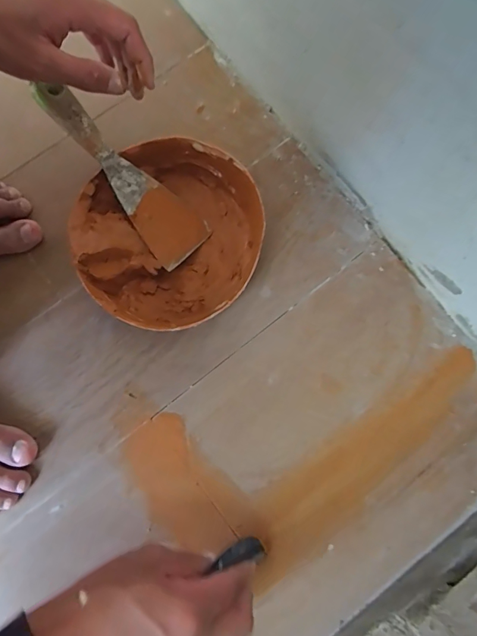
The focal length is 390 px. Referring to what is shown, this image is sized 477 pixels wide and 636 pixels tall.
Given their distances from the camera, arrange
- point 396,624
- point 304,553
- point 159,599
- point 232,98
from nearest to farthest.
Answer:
1. point 159,599
2. point 396,624
3. point 304,553
4. point 232,98

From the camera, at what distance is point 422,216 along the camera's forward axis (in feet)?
1.138

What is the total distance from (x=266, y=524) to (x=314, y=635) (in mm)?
102

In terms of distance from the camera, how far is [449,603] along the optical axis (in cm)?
30.3

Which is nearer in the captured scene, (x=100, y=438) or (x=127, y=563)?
(x=127, y=563)

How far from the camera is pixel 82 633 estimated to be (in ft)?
0.803

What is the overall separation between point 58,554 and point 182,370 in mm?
197

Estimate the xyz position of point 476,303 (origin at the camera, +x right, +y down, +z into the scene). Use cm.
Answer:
(22.0, -1.3, 36.0)

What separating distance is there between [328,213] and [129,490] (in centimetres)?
34.3

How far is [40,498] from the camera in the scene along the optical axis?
14.46 inches

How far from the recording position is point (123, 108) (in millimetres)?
436

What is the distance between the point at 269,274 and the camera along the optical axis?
40.7cm

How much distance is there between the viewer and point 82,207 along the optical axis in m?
0.370

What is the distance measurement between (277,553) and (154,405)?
7.02 inches

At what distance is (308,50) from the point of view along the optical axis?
335 mm

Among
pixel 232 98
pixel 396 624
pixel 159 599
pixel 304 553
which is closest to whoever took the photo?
pixel 159 599

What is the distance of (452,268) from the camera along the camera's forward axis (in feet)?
1.165

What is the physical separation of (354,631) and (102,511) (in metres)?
0.246

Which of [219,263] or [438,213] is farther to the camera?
[219,263]

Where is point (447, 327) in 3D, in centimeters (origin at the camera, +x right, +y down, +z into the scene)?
(21.6, 1.0, 40.4)

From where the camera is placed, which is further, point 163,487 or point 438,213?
point 163,487

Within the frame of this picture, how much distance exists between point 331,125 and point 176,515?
1.300ft

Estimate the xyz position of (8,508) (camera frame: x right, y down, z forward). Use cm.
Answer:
(-21.3, 17.6, 36.1)
